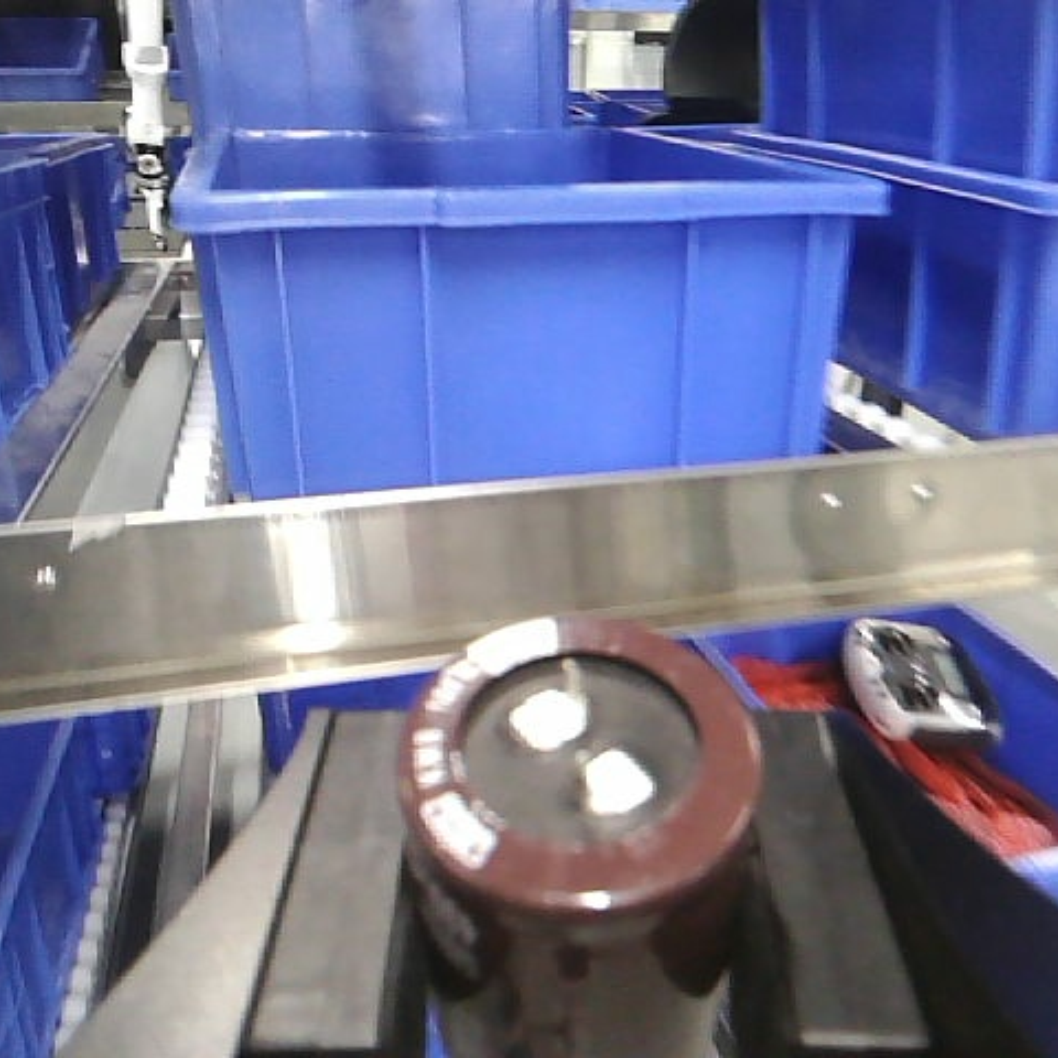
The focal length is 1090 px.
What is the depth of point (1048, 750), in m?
1.351
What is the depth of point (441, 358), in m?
0.525
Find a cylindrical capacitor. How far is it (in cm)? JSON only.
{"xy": [583, 759], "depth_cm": 9.1}
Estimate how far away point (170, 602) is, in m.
0.563
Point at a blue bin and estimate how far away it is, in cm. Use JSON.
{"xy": [435, 309], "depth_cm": 52.7}
